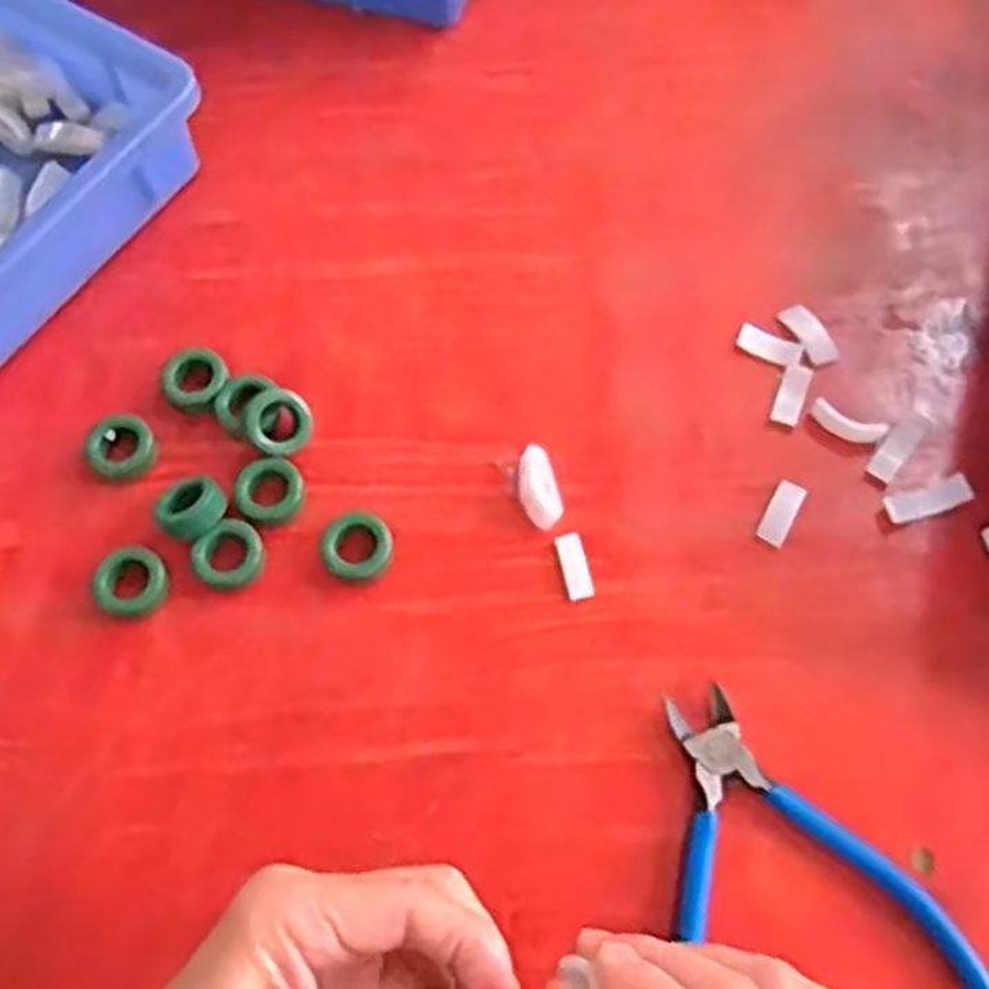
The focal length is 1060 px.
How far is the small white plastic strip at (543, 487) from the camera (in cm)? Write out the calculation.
Edges: (525, 448), (550, 529)
True size ≈ 3.9 cm
Apparent size = √((550 - 525)² + (529 - 448)²) = 85 px
Distance = focal length · true size / apparent size = 1060 · 3.9 / 85 = 48.6 cm
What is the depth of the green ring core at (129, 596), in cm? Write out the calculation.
Edges: (90, 582), (169, 582)
True size ≈ 3.5 cm
Apparent size = 169 - 90 = 79 px
Distance = focal length · true size / apparent size = 1060 · 3.5 / 79 = 47.0 cm
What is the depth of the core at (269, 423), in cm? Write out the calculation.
Edges: (278, 386), (278, 456)
True size ≈ 3.2 cm
Apparent size = 456 - 386 = 70 px
Distance = focal length · true size / apparent size = 1060 · 3.2 / 70 = 48.5 cm
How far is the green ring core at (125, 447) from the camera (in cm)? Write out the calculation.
Edges: (84, 449), (157, 449)
True size ≈ 3.4 cm
Apparent size = 157 - 84 = 73 px
Distance = focal length · true size / apparent size = 1060 · 3.4 / 73 = 49.4 cm
